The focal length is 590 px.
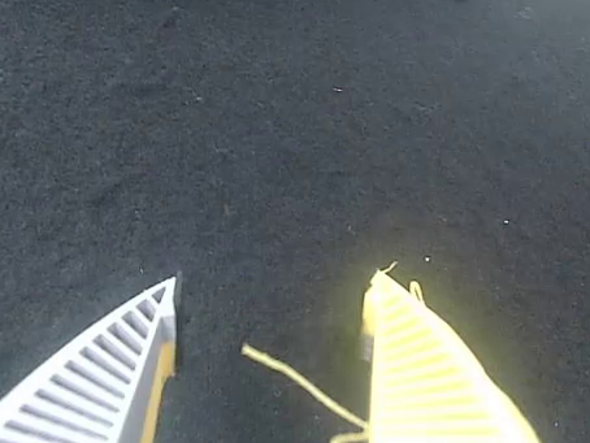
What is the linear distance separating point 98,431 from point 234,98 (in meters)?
0.20

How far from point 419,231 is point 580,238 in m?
0.07

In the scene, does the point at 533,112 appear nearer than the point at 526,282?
No

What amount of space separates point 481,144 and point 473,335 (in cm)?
9.7

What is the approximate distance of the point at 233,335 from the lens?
20.3 centimetres

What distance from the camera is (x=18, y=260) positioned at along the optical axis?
0.20 metres

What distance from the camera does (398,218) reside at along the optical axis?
0.25m

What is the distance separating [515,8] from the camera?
346mm

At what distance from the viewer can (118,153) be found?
22.8 cm

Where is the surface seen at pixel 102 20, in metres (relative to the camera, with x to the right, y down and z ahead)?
(-0.089, -0.093, 0.263)

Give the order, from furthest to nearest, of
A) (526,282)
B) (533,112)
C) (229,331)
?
1. (533,112)
2. (526,282)
3. (229,331)

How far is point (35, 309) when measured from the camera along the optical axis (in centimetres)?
19.0

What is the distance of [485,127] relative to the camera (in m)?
0.29

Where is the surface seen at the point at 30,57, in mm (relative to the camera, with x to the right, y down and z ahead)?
(-112, -70, 241)

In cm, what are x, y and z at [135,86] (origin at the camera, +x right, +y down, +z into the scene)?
(-6.9, -5.8, 24.8)

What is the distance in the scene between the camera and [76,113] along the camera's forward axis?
233mm

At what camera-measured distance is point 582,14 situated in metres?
0.36

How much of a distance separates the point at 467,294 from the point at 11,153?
18.3 centimetres

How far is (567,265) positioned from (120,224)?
7.18 inches

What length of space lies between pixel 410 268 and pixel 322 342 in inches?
1.96

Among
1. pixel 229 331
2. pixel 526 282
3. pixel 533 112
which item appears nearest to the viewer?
pixel 229 331

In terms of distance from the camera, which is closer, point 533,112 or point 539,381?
point 539,381
